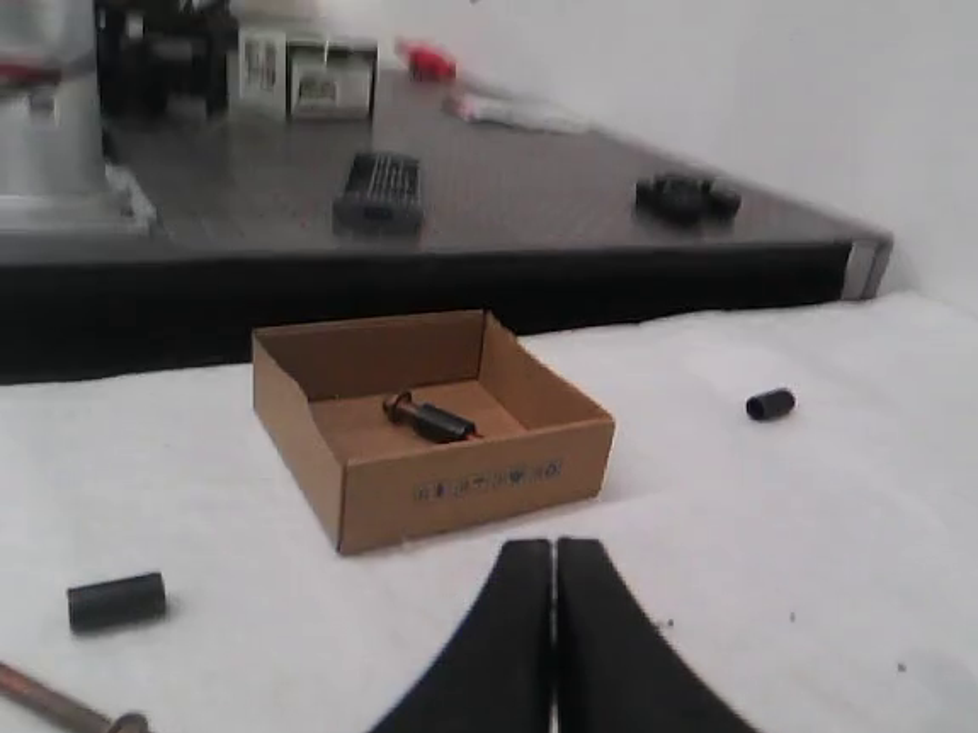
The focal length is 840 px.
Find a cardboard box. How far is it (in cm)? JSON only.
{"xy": [478, 494], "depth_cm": 40.3}
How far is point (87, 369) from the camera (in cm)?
52.9
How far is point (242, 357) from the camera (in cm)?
57.8
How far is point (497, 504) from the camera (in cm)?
41.4
